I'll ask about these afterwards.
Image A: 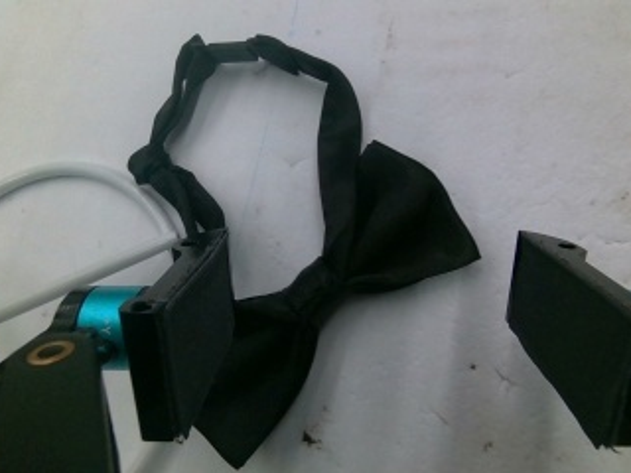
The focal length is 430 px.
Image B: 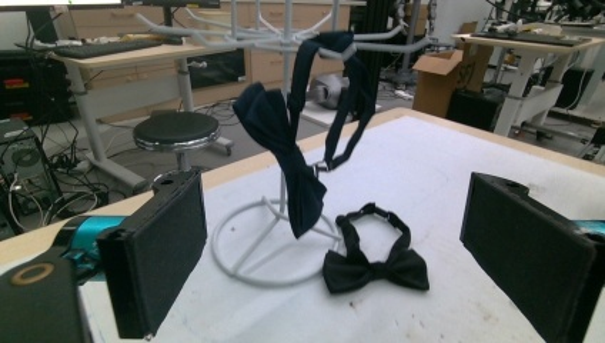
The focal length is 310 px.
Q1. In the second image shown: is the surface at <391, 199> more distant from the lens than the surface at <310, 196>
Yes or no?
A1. Yes.

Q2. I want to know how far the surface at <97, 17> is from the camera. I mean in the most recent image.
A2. 1928 mm.

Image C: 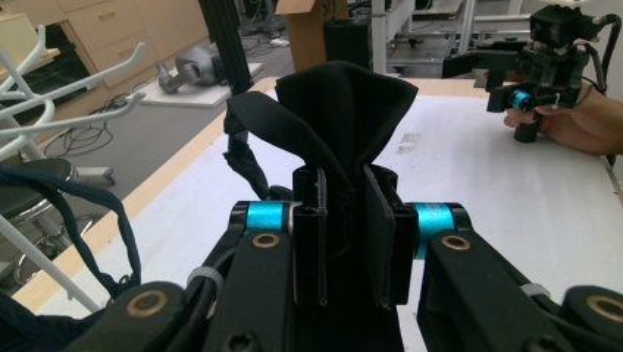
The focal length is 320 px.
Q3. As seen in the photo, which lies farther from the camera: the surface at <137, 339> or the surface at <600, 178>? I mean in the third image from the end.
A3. The surface at <600, 178>.

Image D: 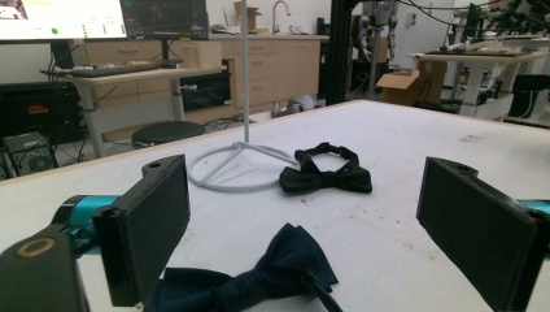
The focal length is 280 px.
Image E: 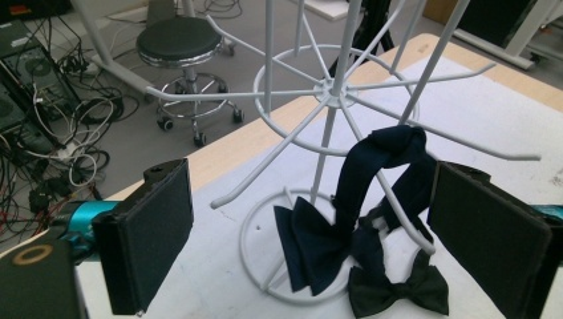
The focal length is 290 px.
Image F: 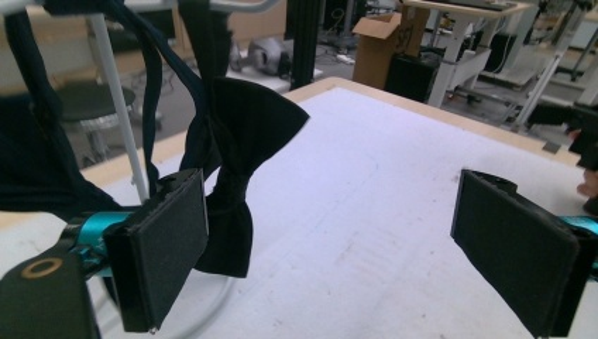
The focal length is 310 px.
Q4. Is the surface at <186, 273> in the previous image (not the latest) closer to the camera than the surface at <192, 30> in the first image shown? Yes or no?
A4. No.

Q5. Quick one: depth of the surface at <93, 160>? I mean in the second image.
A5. 1632 mm.

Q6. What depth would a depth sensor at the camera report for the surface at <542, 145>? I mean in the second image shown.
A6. 2081 mm.

